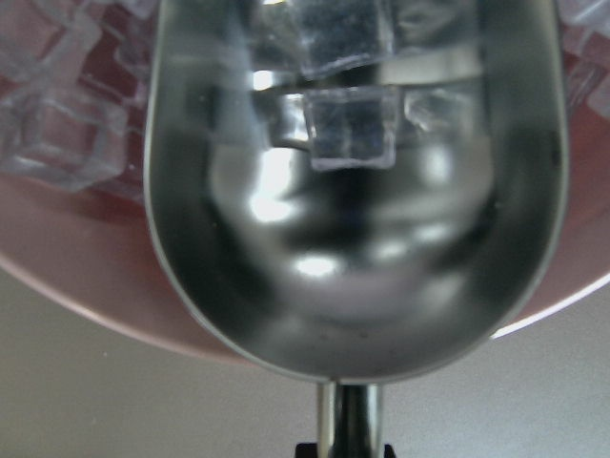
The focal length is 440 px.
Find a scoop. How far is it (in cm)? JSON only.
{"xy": [350, 266], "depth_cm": 11.6}
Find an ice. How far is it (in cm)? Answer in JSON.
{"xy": [353, 121], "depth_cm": 12.0}
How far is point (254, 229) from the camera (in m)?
0.119
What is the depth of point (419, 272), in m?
0.115
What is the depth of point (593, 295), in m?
0.238
